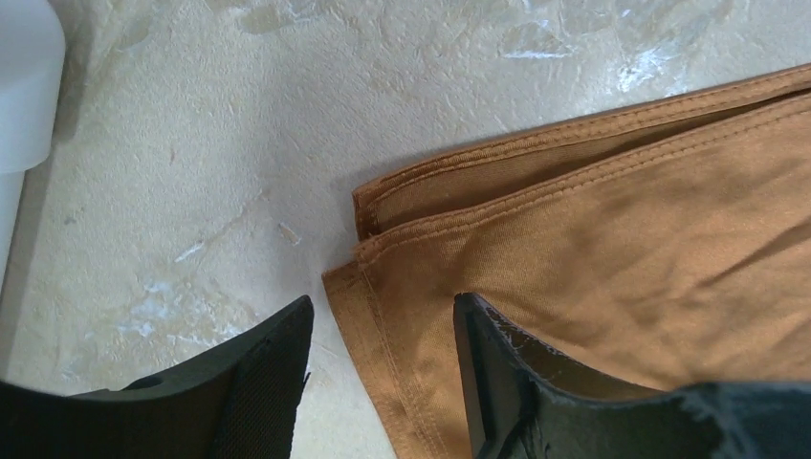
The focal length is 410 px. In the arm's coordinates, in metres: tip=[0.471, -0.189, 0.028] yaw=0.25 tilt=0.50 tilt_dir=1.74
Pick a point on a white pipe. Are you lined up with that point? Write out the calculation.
White pipe: pixel (32, 35)
Spot straight below the gripper: (390, 294)
Error right in the picture: about -0.089 m
Error up in the picture: about 0.084 m
Picture right, in the arm's axes = (cos(yaw), sin(yaw)) = (cos(0.25), sin(0.25)) = (0.969, 0.247)
Picture up, in the arm's axes = (-sin(yaw), cos(yaw)) = (-0.247, 0.969)
Move = error right * picture right + error up * picture up = -0.089 * (0.969, 0.247) + 0.084 * (-0.247, 0.969) = (-0.107, 0.059) m
New position = tip + move = (0.471, -0.189) + (-0.107, 0.059) = (0.364, -0.130) m
Length of the move = sqrt((-0.107)^2 + 0.059^2) = 0.122 m
Lined up (within 0.02 m)? 0.122 >= 0.02, so no
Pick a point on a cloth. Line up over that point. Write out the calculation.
Cloth: pixel (618, 220)
Spot straight below the gripper: (390, 294)
Error right in the picture: about 0.084 m
Error up in the picture: about 0.027 m
Picture right, in the arm's axes = (cos(yaw), sin(yaw)) = (cos(0.25), sin(0.25)) = (0.969, 0.247)
Picture up, in the arm's axes = (-sin(yaw), cos(yaw)) = (-0.247, 0.969)
Move = error right * picture right + error up * picture up = 0.084 * (0.969, 0.247) + 0.027 * (-0.247, 0.969) = (0.075, 0.047) m
New position = tip + move = (0.471, -0.189) + (0.075, 0.047) = (0.546, -0.142) m
Length of the move = sqrt(0.075^2 + 0.047^2) = 0.089 m
Lined up before moving (within 0.02 m)? 0.089 >= 0.02, so no
